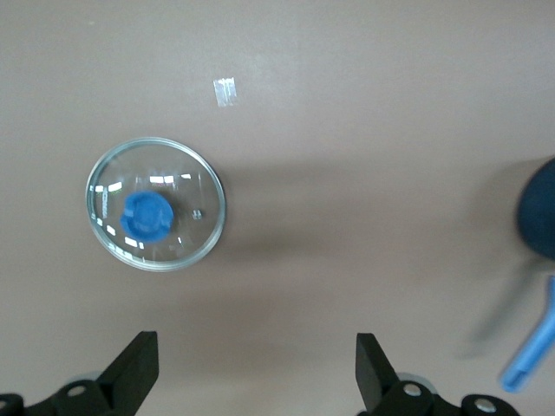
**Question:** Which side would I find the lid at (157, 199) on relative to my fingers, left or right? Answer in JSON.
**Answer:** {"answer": "left"}

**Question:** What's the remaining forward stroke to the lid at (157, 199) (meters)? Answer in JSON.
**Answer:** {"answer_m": 0.231}

